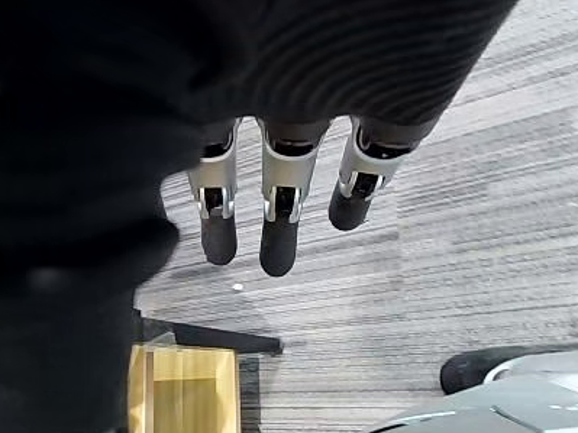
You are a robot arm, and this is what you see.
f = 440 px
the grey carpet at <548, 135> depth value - 56 cm
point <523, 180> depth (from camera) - 56 cm
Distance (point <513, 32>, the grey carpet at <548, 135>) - 14 cm
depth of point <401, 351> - 56 cm
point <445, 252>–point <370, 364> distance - 17 cm
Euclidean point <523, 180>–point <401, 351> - 25 cm
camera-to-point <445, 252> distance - 57 cm
